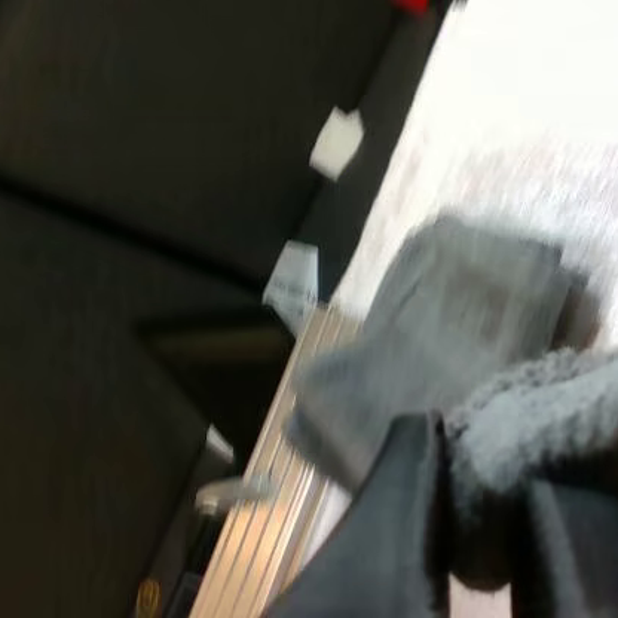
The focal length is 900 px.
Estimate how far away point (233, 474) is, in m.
1.106
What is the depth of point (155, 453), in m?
1.131
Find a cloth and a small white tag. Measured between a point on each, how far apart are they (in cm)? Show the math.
Cloth: at (468, 305), depth: about 43.7 cm
Small white tag: at (342, 134), depth: about 114.8 cm
Offset in the image plane: about 23.5 cm
Depth offset = 114.8 - 43.7 = 71.1 cm
Straight-line distance = sqrt(offset in the image plane^2 + depth offset^2) = sqrt(23.5^2 + 71.1^2) = 74.9 cm
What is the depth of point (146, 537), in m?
1.144
